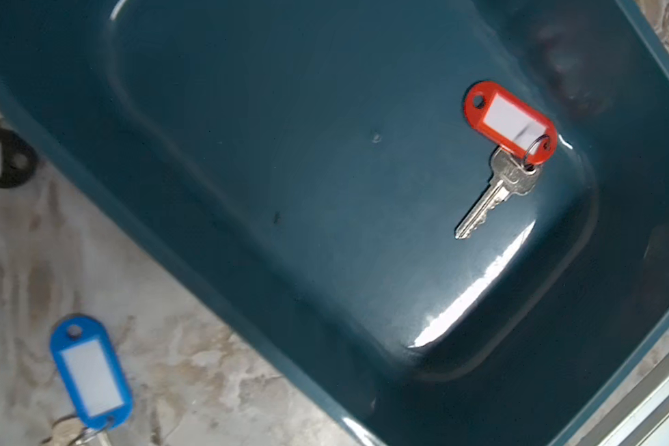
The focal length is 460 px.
The camera is separated from the blue-tagged key seen at (80, 343) by 19.4 cm.
The estimated length of the blue-tagged key seen at (80, 343) is 4.8 cm.
